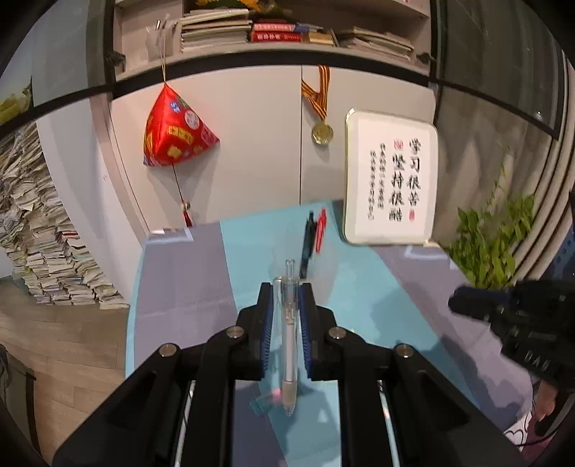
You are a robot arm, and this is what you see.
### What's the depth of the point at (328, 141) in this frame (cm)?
Somewhere near 59.4 cm.

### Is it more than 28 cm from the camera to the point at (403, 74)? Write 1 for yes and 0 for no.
1

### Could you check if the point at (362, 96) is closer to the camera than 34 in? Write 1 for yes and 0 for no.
1

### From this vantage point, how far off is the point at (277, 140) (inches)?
Roughly 22.6 in.

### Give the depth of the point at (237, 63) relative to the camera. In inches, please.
Approximately 16.5 in.

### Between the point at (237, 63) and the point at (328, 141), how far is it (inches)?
~13.4 in

